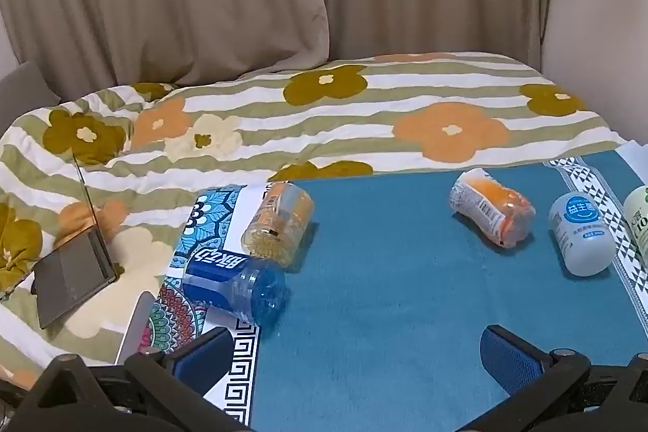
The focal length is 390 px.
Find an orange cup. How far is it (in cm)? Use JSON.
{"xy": [491, 208], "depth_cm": 38.1}
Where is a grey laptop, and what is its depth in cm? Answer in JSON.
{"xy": [76, 272], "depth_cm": 68.9}
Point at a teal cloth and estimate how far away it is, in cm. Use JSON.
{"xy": [391, 298], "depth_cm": 37.8}
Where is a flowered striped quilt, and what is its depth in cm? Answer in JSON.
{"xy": [313, 117], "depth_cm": 102.6}
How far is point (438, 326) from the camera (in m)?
0.350
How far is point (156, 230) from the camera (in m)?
0.777
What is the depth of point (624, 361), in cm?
29.1
